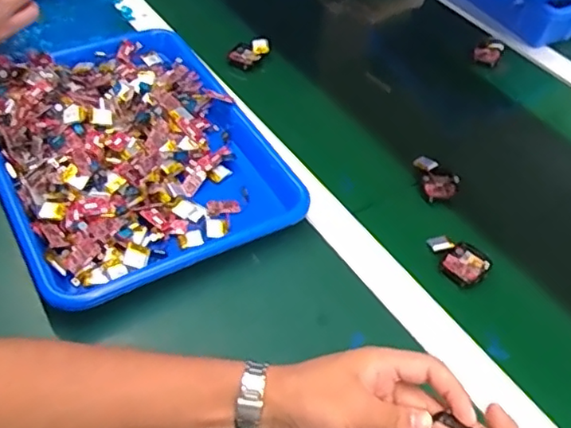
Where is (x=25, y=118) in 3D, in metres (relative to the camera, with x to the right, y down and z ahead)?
(-0.245, -0.090, 0.557)

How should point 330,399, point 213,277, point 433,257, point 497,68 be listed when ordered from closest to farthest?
point 330,399 → point 213,277 → point 433,257 → point 497,68

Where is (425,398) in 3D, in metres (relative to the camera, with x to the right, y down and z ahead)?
(0.094, 0.124, 0.407)

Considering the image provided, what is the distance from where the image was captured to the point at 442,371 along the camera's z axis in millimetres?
395

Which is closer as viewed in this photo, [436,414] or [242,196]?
[436,414]

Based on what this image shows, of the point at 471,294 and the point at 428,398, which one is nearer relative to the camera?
the point at 428,398

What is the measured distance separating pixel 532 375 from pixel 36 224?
43.5 centimetres

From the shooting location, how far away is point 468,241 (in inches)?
22.63

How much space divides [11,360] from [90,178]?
203mm

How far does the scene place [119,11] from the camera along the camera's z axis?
776 mm

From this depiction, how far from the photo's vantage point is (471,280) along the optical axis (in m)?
0.542

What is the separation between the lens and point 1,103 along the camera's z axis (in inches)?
22.42

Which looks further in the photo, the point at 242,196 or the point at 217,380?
the point at 242,196

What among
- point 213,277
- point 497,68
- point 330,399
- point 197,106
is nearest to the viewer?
point 330,399

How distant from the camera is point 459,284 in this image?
545 mm

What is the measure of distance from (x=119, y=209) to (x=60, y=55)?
240mm

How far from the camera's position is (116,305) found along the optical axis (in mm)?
476

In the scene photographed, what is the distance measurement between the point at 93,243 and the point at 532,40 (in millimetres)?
643

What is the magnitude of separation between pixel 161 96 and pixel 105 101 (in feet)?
0.186

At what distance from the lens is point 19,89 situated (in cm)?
59.4

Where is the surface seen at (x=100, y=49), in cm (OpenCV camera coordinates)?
(-20.7, -18.4, 66.7)

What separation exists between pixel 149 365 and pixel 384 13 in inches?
38.76

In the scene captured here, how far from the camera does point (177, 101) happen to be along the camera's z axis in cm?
62.0
